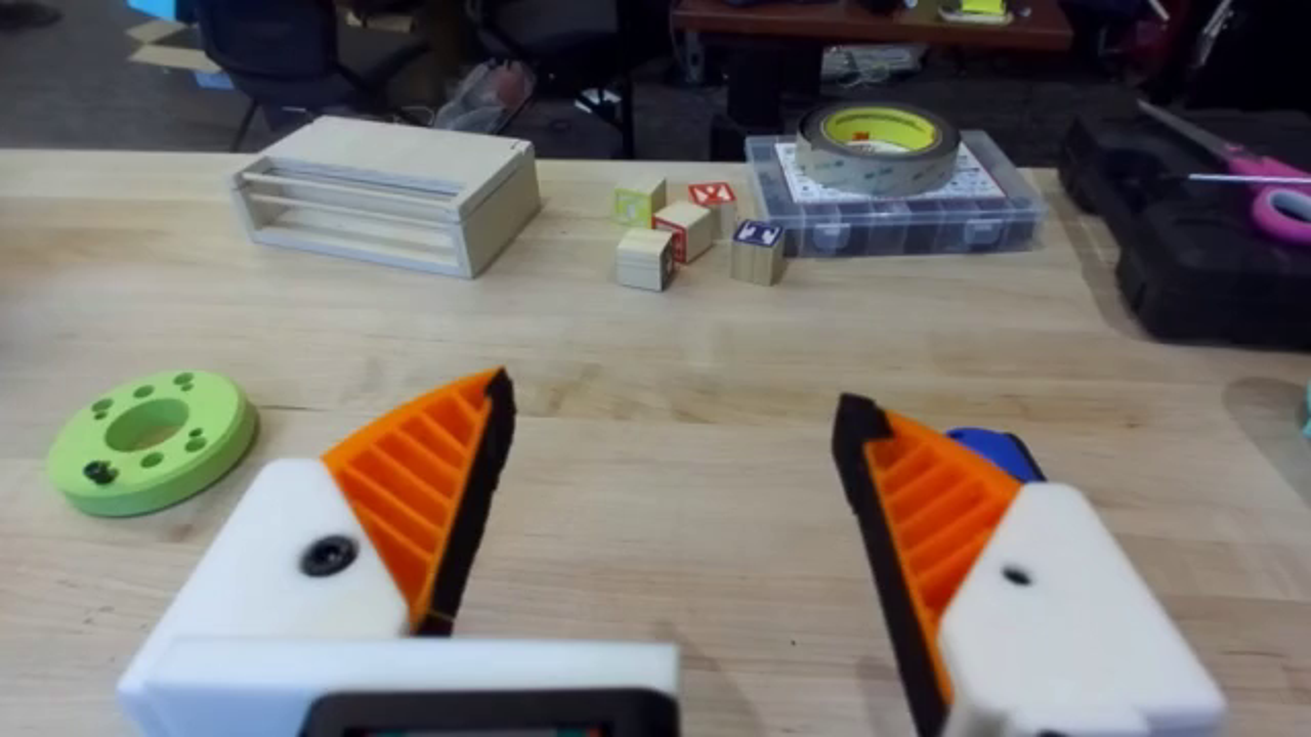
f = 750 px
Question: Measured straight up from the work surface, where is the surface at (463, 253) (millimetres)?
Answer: about 21 mm

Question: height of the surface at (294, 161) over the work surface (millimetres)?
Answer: about 52 mm

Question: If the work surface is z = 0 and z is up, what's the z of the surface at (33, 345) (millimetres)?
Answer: about 0 mm

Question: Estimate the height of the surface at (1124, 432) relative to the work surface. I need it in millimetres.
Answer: about 0 mm

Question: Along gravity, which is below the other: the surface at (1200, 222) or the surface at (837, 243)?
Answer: the surface at (837, 243)

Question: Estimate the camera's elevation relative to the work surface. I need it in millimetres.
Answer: about 284 mm

